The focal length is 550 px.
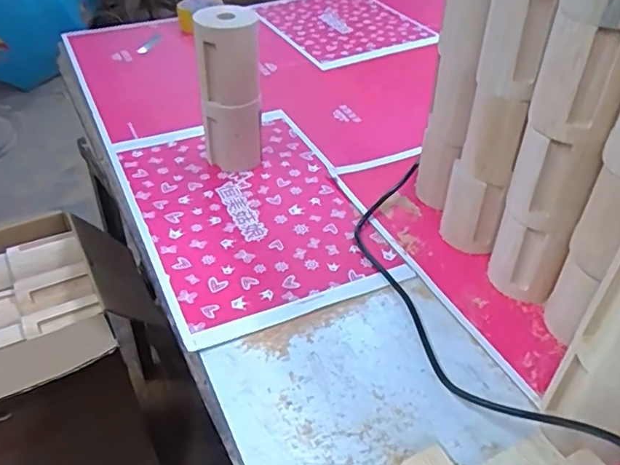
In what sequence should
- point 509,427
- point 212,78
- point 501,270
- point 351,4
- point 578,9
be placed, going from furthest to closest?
point 351,4 > point 212,78 > point 501,270 > point 509,427 > point 578,9

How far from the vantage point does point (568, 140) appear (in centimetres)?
47.6

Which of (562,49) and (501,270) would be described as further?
(501,270)

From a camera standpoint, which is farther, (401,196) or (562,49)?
(401,196)

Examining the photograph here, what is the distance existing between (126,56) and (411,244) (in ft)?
2.591

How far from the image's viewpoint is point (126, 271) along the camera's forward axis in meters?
0.877

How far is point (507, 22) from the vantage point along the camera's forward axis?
505mm

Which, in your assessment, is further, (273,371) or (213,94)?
(213,94)

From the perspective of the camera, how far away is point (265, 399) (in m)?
0.498

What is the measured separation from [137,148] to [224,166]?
0.139 meters

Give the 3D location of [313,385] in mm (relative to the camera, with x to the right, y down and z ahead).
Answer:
(3, 142, 514)

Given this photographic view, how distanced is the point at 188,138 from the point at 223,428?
48.1 cm

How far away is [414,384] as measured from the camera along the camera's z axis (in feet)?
1.696

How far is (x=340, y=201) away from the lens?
732 millimetres

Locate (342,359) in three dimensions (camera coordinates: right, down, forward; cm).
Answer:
(3.1, 12.4, 53.7)

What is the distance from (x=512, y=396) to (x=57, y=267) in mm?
660

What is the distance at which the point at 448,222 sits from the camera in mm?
667

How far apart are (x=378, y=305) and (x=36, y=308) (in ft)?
1.620

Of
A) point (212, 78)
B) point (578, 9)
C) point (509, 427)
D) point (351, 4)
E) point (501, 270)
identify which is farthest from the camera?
point (351, 4)

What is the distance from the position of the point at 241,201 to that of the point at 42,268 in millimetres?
345

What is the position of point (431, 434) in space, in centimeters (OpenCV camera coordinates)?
(10.5, 17.4, 47.6)

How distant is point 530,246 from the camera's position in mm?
562

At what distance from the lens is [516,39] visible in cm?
50.4
